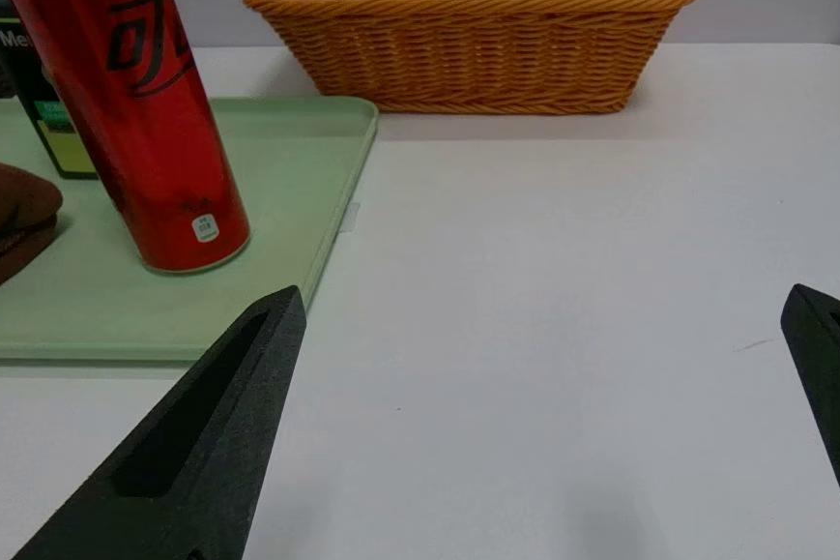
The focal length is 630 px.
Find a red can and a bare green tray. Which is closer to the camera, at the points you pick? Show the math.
Red can: at (101, 25), depth ≈ 23.3 cm
Bare green tray: at (84, 308), depth ≈ 29.4 cm
Depths: 23.3 < 29.4
Closer to the camera: red can
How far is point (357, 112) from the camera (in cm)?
44.8
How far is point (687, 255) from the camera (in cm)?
32.1
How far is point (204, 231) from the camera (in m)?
0.300
